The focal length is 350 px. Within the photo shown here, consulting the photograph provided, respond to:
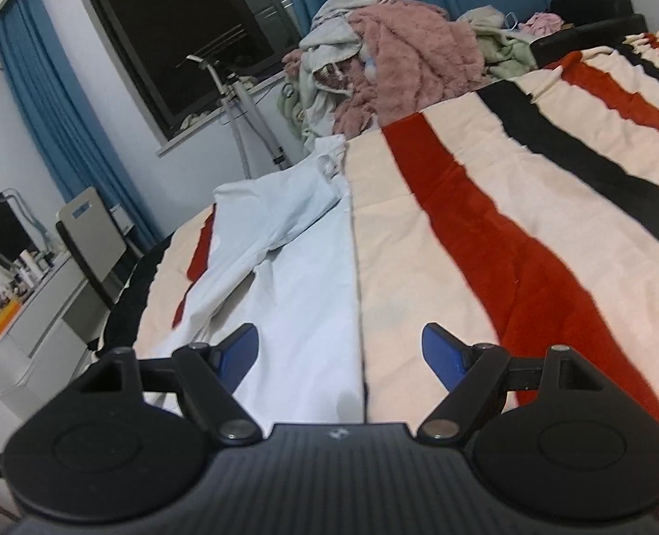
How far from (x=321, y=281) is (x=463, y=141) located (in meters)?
0.339

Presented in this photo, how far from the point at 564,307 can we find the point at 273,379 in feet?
0.799

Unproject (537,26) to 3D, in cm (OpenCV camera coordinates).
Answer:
(88.5, -102.0, 101.3)

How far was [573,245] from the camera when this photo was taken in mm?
261

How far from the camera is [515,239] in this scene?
0.306 meters

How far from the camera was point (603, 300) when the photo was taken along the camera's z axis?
0.665 feet

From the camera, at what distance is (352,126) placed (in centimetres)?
117.5

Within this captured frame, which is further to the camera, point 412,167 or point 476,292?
point 412,167

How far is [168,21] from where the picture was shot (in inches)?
54.99

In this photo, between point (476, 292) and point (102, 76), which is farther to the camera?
point (102, 76)

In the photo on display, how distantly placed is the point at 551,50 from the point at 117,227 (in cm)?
192.4

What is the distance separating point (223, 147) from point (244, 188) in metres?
1.283

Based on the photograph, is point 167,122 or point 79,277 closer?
point 79,277

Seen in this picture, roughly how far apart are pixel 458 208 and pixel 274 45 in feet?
5.485

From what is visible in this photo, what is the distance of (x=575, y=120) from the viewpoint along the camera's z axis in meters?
0.410

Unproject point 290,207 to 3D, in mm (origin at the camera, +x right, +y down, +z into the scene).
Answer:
(-59, -89, 514)

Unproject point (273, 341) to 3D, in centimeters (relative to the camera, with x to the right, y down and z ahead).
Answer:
(-5.5, 7.2, 32.9)

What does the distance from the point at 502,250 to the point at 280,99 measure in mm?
1426

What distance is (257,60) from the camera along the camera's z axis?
1.595 meters

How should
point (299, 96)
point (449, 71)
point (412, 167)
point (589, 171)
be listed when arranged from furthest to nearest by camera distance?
point (299, 96) → point (449, 71) → point (412, 167) → point (589, 171)

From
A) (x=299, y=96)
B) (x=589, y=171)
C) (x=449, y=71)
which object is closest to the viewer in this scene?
(x=589, y=171)

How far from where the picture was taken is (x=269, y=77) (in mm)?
1522

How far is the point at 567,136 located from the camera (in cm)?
39.8
